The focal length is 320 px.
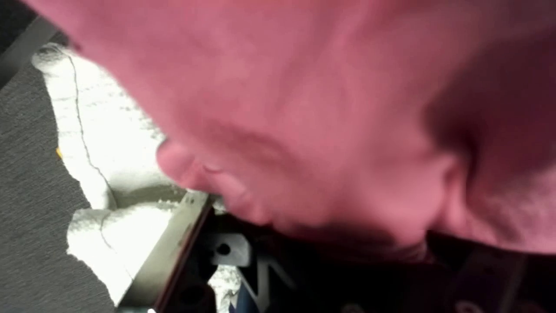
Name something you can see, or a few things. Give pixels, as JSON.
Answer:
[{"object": "creased pink fabric shirt", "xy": [303, 108]}, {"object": "rough white cloth towel", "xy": [108, 126]}]

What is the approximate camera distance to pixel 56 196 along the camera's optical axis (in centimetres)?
107.0

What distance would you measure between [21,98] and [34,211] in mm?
404

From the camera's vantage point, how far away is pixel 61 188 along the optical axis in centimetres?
105.6

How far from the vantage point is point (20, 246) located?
1.184 meters

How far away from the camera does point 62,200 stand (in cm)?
107.4

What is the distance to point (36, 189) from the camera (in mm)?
1067

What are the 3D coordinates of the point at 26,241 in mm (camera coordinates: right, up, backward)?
(-922, -308, -1170)

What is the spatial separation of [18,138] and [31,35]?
3.668ft

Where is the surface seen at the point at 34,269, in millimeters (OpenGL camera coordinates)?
(-936, -430, -1226)

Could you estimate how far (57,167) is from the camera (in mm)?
1025

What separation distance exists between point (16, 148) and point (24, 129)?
3.15 inches

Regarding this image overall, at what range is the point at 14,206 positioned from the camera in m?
1.106

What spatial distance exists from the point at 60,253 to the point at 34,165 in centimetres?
35.9

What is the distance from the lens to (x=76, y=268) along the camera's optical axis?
3.927 ft
